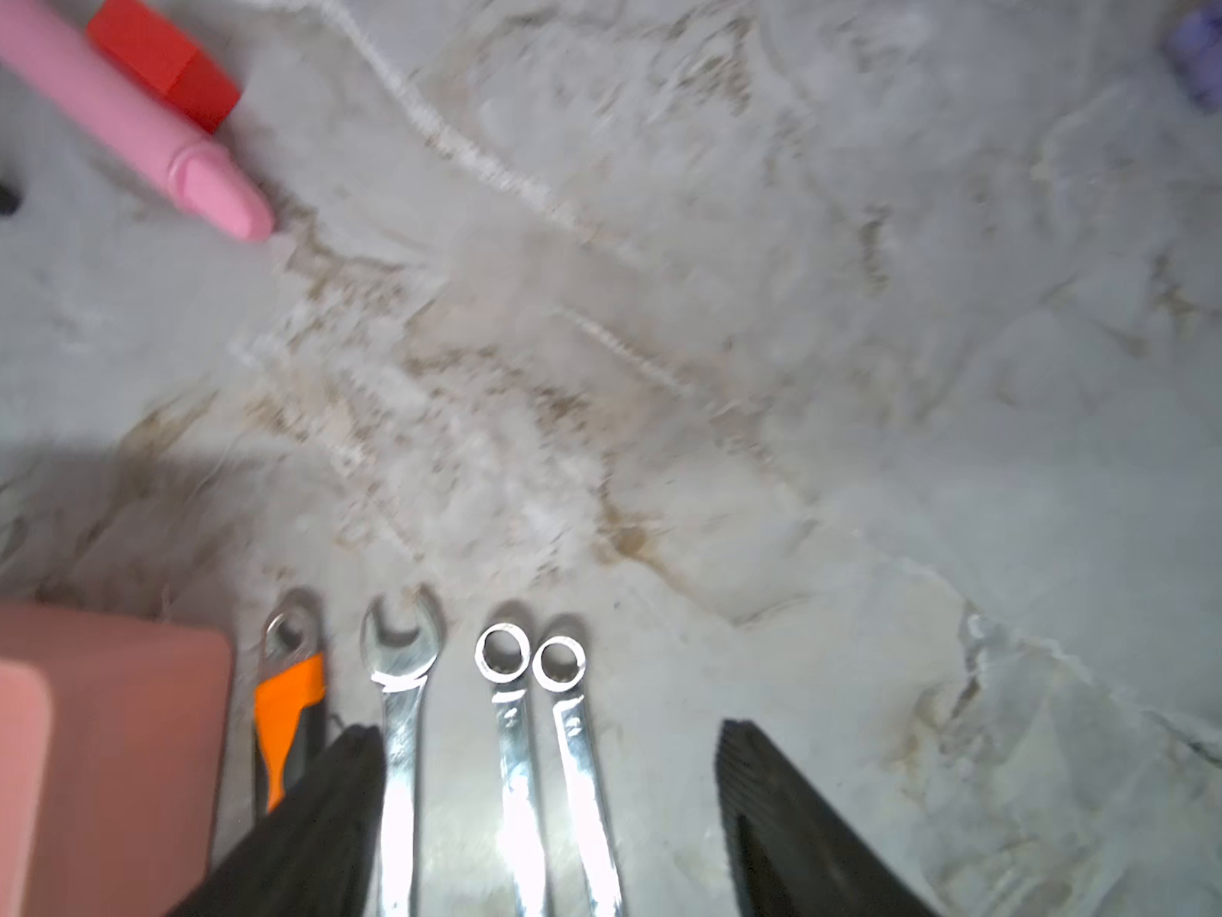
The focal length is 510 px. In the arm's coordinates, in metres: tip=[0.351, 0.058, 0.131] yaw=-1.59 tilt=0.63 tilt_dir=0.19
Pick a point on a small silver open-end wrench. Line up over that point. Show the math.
Small silver open-end wrench: at (572, 720)
Going straight down, the gripper lands at: (600, 635)
Error right in the image ≈ -0.011 m
Error up in the image ≈ -0.032 m
Image right, in the arm's axes = (cos(yaw), sin(yaw)) = (cos(-1.59), sin(-1.59)) = (-0.019, -1.000)
Image up, in the arm's axes = (-sin(yaw), cos(yaw)) = (1.000, -0.019)
Move = error right * image right + error up * image up = -0.011 * (-0.019, -1.000) + (-0.032) * (1.000, -0.019) = (-0.032, 0.012) m
New position = tip + move = (0.351, 0.058) + (-0.032, 0.012) = (0.319, 0.070) m
Length of the move = sqrt((-0.032)^2 + 0.012^2) = 0.034 m
Lined up to begin with (within 0.02 m)? 0.034 >= 0.02, so no
